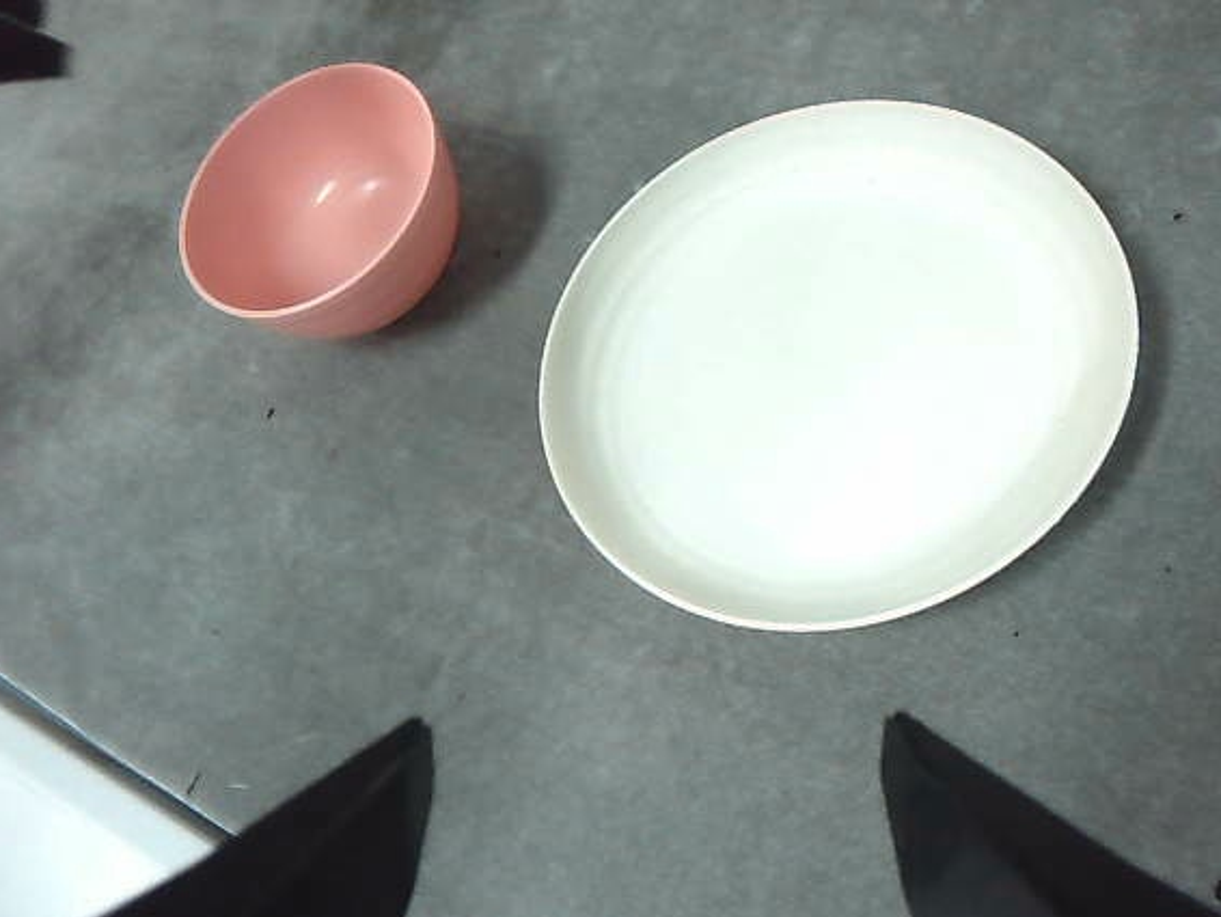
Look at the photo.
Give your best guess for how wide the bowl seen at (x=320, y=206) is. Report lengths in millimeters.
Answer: Around 120 mm.
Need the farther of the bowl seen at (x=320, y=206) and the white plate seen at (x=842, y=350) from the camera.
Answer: The bowl.
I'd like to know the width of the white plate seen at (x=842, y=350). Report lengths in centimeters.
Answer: Around 20.1 cm.
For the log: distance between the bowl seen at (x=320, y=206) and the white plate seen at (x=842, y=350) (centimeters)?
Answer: Around 25.5 cm.
